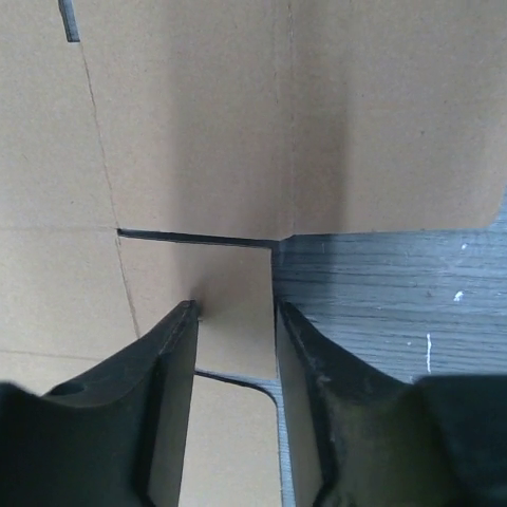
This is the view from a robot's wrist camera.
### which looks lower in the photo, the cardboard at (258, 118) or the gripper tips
the gripper tips

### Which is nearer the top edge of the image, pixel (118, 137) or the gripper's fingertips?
pixel (118, 137)

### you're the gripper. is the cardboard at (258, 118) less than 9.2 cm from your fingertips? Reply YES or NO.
YES

